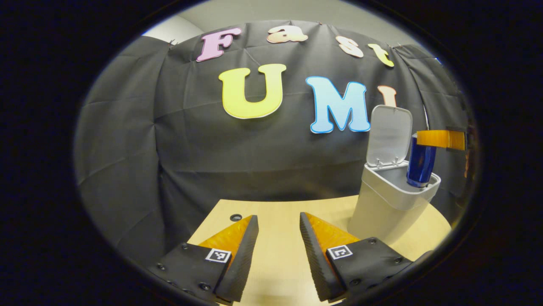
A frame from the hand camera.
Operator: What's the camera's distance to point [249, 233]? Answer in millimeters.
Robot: about 97 millimeters
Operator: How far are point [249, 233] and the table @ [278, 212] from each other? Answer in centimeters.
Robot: about 59 centimeters
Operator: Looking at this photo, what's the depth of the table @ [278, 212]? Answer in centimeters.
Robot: about 63 centimeters
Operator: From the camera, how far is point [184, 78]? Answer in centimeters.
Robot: about 56 centimeters
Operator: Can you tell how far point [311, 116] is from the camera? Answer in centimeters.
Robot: about 62 centimeters
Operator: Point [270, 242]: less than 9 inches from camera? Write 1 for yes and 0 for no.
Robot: 0
